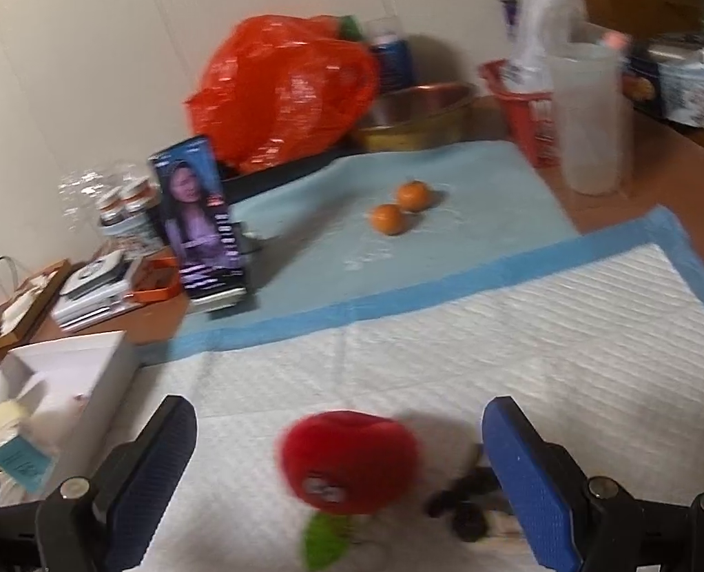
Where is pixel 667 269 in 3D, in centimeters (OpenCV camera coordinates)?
(24.9, -1.3, 26.8)

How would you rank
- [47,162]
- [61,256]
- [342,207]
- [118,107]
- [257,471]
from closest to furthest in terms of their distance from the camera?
[257,471], [342,207], [118,107], [47,162], [61,256]

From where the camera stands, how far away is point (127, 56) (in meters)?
0.664

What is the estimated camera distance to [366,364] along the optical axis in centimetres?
30.3

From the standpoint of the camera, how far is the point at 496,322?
0.294 metres

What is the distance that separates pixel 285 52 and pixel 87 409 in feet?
1.549

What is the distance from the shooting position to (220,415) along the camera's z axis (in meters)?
0.303

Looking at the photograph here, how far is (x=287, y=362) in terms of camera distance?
1.083 ft

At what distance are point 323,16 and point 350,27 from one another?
0.162 feet

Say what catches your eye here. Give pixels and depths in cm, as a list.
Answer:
- red plush apple (348, 460): 17.9 cm

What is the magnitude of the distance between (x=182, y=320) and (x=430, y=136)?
1.207 feet

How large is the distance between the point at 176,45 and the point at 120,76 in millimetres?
138

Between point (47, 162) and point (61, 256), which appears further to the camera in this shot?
point (61, 256)

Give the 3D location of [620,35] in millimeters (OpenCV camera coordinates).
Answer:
(295, -271, 334)

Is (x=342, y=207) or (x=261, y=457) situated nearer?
(x=261, y=457)

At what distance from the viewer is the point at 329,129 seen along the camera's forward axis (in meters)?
0.508

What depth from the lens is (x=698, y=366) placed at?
20.0 cm

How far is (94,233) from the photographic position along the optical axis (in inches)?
35.58
